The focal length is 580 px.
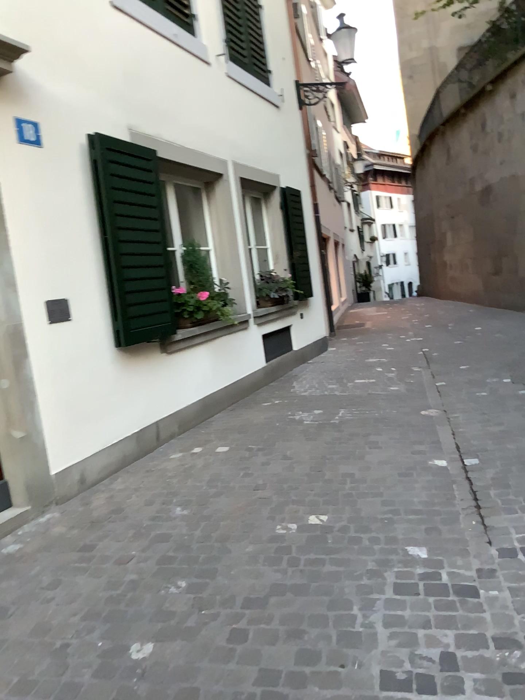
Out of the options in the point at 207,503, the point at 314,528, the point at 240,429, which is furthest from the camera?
the point at 240,429

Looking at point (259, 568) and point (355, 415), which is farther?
point (355, 415)

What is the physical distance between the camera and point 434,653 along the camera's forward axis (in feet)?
6.57

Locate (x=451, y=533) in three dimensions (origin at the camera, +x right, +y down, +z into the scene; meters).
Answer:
(0.92, 0.92, 2.81)

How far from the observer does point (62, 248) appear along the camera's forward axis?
3859 millimetres

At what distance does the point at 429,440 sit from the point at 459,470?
0.62 metres

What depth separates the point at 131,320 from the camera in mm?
4477

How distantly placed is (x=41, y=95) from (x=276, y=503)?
2.98 m

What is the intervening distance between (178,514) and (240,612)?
3.45ft

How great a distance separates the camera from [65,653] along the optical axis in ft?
7.15

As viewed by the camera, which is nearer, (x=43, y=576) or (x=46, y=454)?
(x=43, y=576)

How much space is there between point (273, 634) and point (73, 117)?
3.52 metres

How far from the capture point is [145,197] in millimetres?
4645

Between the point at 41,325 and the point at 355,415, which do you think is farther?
the point at 355,415

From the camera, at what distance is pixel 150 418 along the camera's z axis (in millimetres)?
4719

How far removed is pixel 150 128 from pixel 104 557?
358cm

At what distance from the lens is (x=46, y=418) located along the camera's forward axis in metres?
3.61

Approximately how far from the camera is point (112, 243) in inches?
167

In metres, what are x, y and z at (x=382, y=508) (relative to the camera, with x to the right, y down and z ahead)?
(0.66, 0.90, 3.16)

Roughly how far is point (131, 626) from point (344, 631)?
0.84 meters

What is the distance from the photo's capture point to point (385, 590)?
239 cm

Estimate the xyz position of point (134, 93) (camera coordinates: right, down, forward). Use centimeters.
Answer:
(-105, -206, 482)

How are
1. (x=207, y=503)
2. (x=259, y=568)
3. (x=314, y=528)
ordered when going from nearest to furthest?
1. (x=259, y=568)
2. (x=314, y=528)
3. (x=207, y=503)
